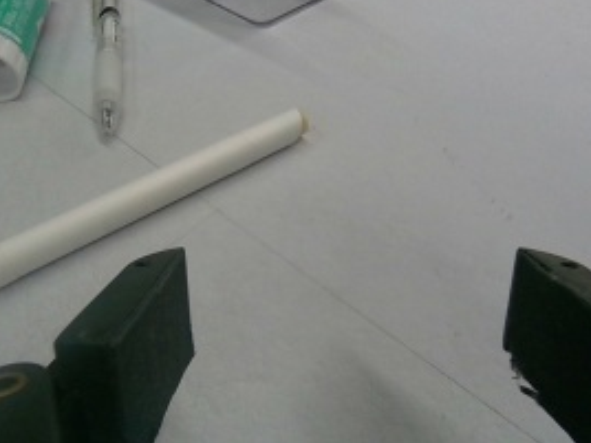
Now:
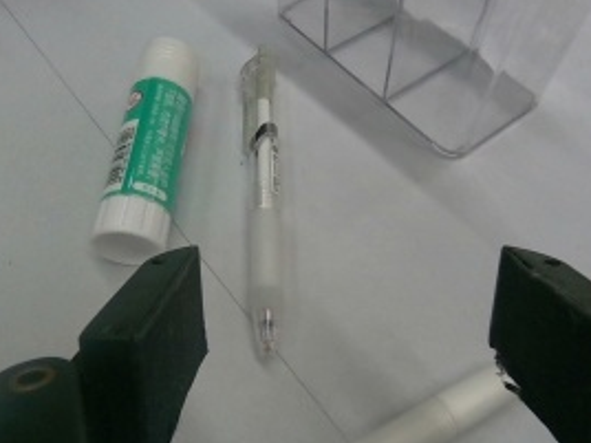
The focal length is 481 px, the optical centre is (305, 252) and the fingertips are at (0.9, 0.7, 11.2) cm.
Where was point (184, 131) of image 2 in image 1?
[39, 10]
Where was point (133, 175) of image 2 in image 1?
out of view
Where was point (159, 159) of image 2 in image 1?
[14, 16]
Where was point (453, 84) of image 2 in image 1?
out of view
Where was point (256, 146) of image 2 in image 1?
[101, 19]
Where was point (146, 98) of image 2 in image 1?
out of view
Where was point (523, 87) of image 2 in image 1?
out of view
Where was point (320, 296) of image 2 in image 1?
[154, 101]
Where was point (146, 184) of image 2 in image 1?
[1, 27]
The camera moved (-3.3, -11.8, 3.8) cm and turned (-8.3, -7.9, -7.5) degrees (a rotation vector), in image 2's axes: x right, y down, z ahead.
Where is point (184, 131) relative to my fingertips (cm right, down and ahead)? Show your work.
Same point in image 1: (39, 10)
Lens distortion: small
Corrected for the turn = (39, 10) rotated by (8.3, 7.9, 7.5) degrees = (139, -96)
Parallax in y = -96 - 131 = -227 px
Pixels from centre = -96 - 252 = -348 px
Depth = (focal length * move down - pixels from centre * move ahead) / parallax = (481 * (-11.8) - (-348) * 3.8) / (-227) = (-5675.8 - (-1322.4)) / (-227) = -4353.4 / (-227) = 19.2 cm
Right of the camera = (x - centre x) * depth / focal length = (184 - 305) * 19.2 / 481 = -4.8 cm
Down from the camera = (y - centre y) * depth / focal length = (131 - 252) * 19.2 / 481 = -4.8 cm
Offset = (right, down, depth) - fingertips = (-4.8, -4.8, 19.2) - (0.9, 0.7, 11.2) = (-5.7, -5.5, 8.0) cm
Would closing now pinch that exact spot? no
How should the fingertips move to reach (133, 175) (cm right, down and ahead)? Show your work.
Same point in image 1: out of view, so can't triangulate
Depth by eye ~ 16.5 cm
Right of the camera = (x - centre x) * depth / focal length = (133 - 305) * 16.5 / 481 = -5.9 cm
Down from the camera = (y - centre y) * depth / focal length = (175 - 252) * 16.5 / 481 = -2.6 cm
Offset = (right, down, depth) - fingertips = (-5.9, -2.6, 16.5) - (0.9, 0.7, 11.2) = (-6.8, -3.3, 5.3) cm
Would closing now pinch that exact spot? no
